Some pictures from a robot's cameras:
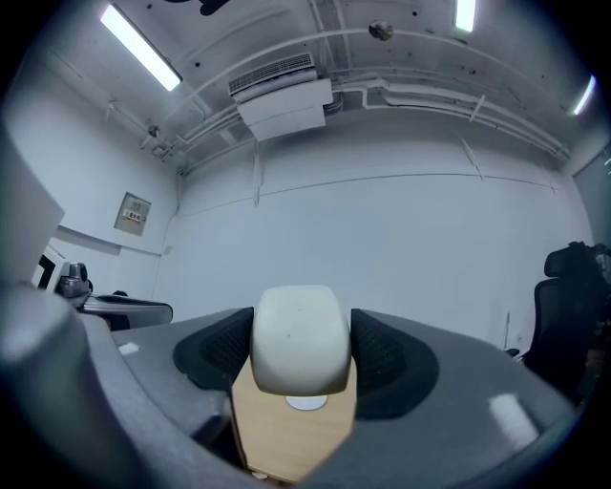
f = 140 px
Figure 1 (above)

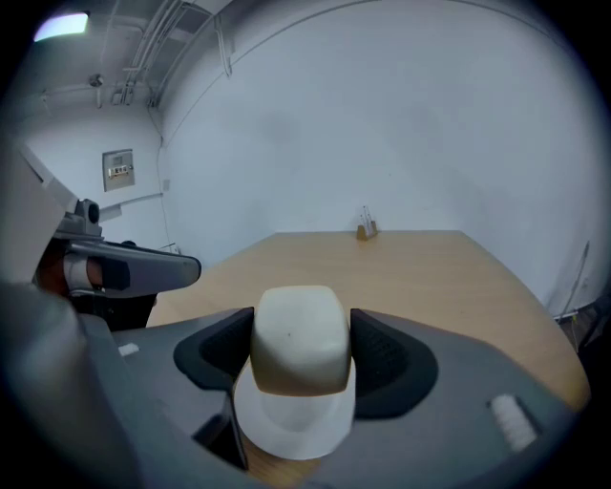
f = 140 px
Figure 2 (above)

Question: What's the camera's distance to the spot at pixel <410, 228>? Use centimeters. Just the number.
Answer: 53.6

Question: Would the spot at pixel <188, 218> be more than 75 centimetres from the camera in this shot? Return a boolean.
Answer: true

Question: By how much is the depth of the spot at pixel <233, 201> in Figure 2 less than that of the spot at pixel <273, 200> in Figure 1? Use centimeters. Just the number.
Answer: 47.3

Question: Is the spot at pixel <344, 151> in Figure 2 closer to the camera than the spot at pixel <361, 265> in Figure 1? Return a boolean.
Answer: true

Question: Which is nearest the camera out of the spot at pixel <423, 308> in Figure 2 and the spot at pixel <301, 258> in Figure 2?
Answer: spot at pixel <423, 308> in Figure 2

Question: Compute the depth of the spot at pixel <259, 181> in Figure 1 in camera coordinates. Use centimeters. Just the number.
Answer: 157.0

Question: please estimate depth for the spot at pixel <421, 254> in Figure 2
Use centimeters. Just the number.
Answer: 34.9

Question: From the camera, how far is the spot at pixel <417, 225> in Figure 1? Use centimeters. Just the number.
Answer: 99.0

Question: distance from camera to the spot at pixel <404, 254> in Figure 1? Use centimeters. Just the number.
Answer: 97.4

